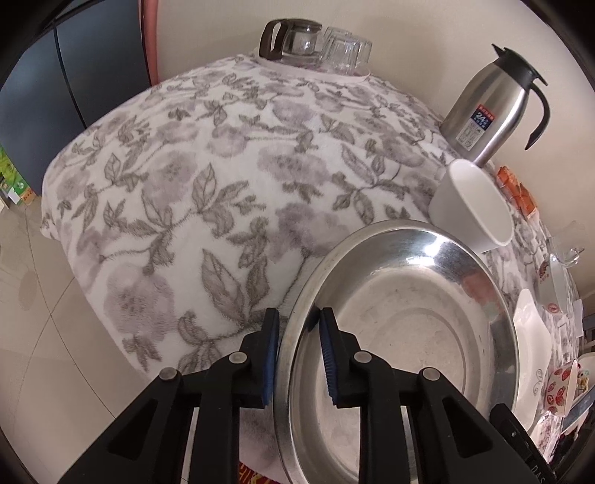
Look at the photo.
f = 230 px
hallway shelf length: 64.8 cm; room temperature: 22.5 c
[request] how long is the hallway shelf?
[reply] 64.8 cm
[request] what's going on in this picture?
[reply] a black two-fingered gripper is at the edge of a round metal basin on a flower-patterned tablecloth, with a white cup, a steel jug and some glassware further back.
[request] what depth is the floral cloth located at x=208, y=194 at
[cm]
[reply] 20 cm
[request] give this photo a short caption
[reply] a gripper holds the rim of a shiny metal basin over a table with a floral cloth.
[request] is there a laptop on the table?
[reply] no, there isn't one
